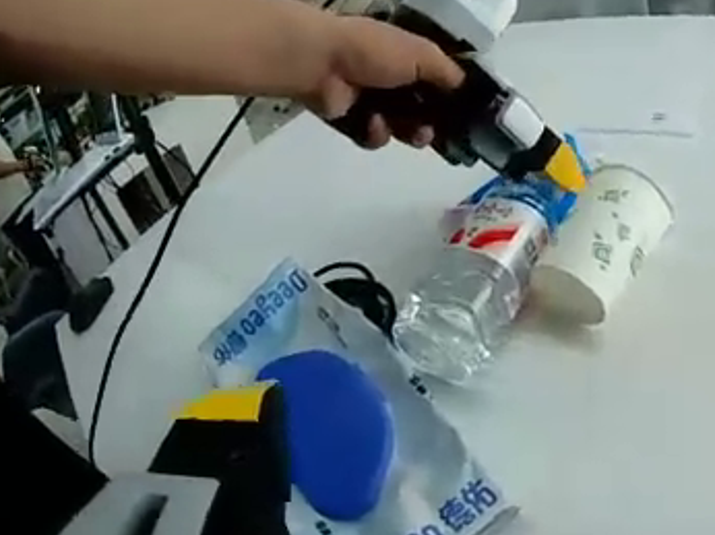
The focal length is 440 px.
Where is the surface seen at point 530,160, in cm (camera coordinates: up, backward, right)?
(6.9, -26.0, 11.0)

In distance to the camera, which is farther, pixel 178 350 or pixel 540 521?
pixel 178 350

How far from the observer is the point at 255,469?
0.283 feet

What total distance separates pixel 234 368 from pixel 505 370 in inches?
7.45

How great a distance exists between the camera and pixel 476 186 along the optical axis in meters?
0.422

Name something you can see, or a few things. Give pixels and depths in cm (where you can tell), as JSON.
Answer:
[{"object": "paper cup", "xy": [608, 240], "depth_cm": 21.0}, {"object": "clear water bottle", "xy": [474, 273]}]

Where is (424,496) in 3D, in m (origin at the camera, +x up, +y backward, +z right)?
(-0.120, -0.206, 0.025)

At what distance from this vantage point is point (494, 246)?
0.817ft

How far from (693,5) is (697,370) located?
1.288 metres

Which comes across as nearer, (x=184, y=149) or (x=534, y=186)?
(x=534, y=186)

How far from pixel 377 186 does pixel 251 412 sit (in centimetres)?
42.3

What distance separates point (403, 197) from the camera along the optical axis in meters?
0.460

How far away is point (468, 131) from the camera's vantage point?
0.259 metres

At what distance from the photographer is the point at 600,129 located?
411 millimetres

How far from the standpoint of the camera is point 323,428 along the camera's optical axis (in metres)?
0.253

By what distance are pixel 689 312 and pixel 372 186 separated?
36.9 cm

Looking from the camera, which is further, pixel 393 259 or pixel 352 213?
pixel 352 213

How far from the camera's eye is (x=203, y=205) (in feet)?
2.293
